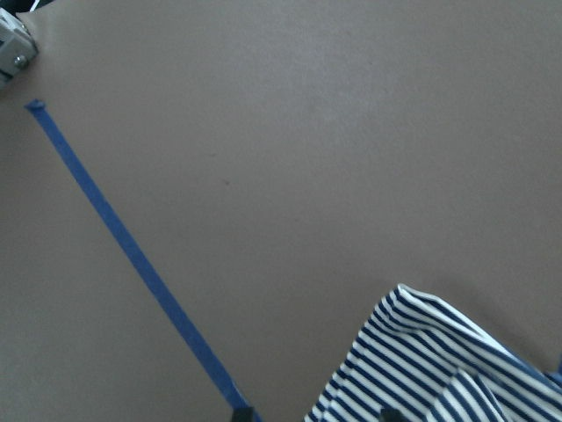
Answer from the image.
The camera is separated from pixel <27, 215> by 11.3 inches.
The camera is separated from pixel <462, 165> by 8.5 inches.
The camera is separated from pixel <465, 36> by 9.1 inches.
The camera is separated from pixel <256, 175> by 9.7 inches.
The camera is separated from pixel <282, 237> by 9.2 inches.
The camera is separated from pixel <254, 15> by 10.7 inches.
